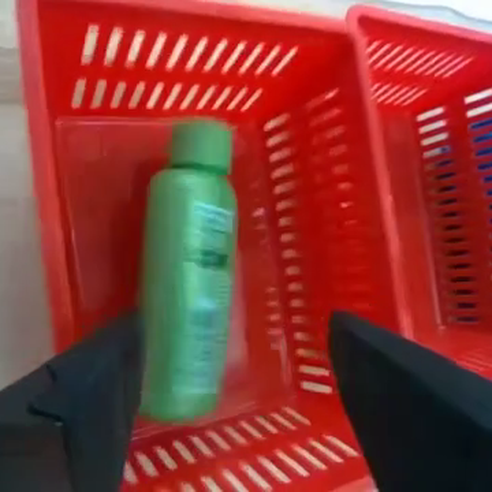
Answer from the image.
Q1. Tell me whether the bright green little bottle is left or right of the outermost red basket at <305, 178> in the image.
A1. left

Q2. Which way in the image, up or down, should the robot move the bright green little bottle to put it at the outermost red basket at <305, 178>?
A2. up

